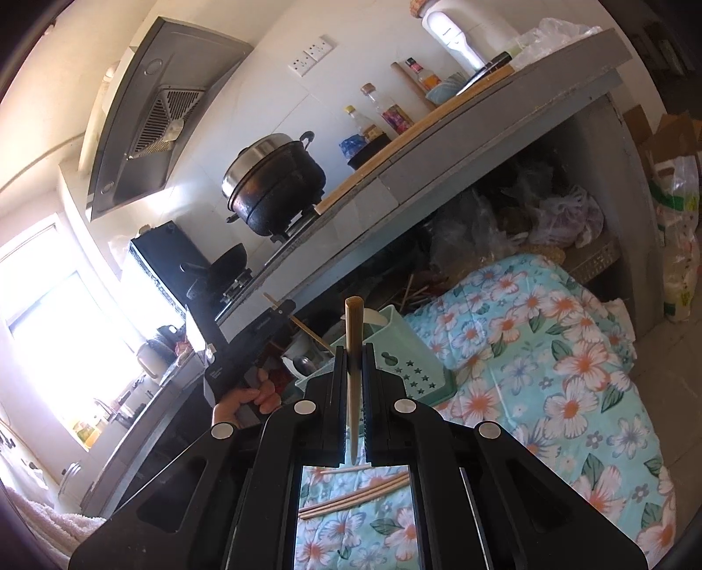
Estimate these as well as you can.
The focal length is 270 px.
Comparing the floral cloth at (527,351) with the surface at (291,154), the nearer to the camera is the floral cloth at (527,351).
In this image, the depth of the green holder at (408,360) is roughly 31.5 cm.
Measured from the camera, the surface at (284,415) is 7.2 cm away.
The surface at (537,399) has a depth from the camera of 22.7 cm.
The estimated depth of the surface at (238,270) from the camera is 89.6 cm.
